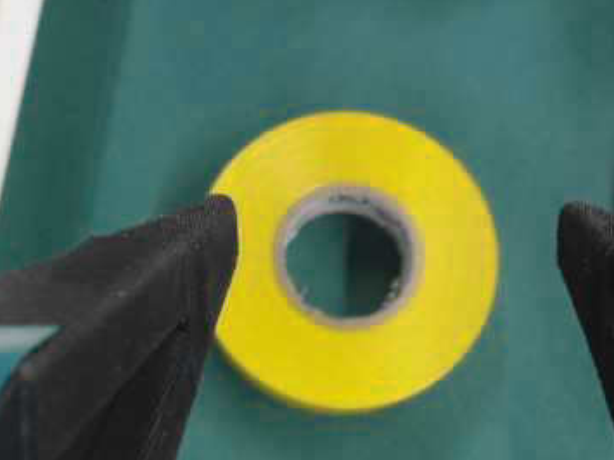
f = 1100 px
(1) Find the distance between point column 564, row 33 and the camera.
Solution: 30.7 centimeters.
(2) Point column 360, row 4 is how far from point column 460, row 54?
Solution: 3.1 centimeters.
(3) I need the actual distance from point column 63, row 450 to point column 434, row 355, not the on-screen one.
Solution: 15.9 centimeters.
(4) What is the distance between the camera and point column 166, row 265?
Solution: 13.5 centimeters.
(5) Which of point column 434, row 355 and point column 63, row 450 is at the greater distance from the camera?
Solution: Point column 434, row 355.
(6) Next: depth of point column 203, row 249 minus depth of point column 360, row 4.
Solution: -15.5 centimeters.
